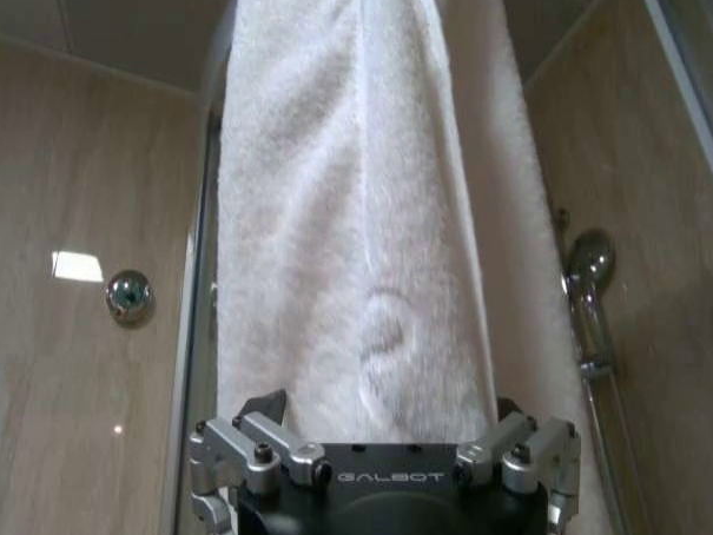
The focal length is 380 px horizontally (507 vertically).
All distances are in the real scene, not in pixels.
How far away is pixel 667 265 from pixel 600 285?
0.364ft

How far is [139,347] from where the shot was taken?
0.78 metres

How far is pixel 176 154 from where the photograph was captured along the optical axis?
3.026 ft

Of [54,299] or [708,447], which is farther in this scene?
[54,299]

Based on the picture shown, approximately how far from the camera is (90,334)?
75.7cm

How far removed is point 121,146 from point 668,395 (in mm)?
1170

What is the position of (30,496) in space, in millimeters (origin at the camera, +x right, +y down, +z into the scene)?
(-571, 301, 667)

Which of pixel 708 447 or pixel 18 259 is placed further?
pixel 18 259

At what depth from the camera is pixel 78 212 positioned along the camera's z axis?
81.0 cm

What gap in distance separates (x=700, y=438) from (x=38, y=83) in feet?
4.56

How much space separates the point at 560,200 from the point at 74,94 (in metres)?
1.11

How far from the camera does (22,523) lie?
2.148 ft

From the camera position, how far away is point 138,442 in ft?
2.43

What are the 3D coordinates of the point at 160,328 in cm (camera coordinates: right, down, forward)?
(-41.0, 9.6, 80.3)

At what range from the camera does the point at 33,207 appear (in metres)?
0.78

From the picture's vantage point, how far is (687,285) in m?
0.64
